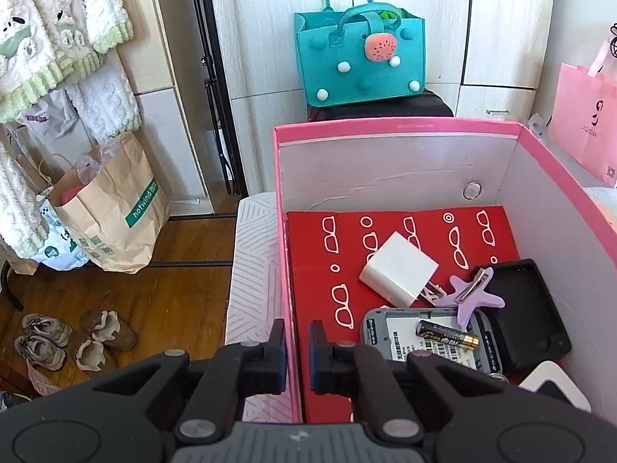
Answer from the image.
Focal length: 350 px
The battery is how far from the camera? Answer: 20.2 cm.
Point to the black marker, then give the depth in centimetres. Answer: Can't see any black marker.
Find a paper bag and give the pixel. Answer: (116, 221)
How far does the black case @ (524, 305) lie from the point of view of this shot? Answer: 21.9 cm.
